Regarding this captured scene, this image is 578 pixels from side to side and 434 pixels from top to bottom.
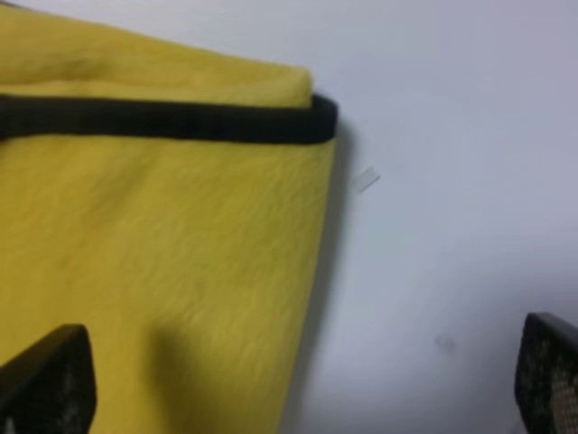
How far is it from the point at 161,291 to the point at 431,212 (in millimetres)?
94

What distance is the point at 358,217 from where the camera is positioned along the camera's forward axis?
19.0 centimetres

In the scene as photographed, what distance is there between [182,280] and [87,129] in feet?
0.175

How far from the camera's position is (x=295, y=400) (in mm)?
203

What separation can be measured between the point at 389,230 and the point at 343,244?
0.055 feet

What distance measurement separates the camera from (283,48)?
176 millimetres

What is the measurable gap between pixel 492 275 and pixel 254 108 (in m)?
0.104

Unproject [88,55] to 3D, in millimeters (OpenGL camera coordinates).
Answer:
(-61, 49, -168)

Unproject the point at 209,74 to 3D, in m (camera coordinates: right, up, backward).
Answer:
(-0.026, 0.045, -0.173)

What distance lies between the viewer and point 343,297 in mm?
195

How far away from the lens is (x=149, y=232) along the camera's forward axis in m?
0.169

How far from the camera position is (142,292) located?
0.172 meters

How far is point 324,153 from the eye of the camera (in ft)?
0.554

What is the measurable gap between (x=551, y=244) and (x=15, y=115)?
181 millimetres

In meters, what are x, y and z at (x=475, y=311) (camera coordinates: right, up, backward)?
(0.067, -0.034, -0.200)

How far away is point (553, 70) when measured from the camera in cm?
18.4

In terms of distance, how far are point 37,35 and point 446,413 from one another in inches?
7.46

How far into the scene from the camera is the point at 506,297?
0.200 metres
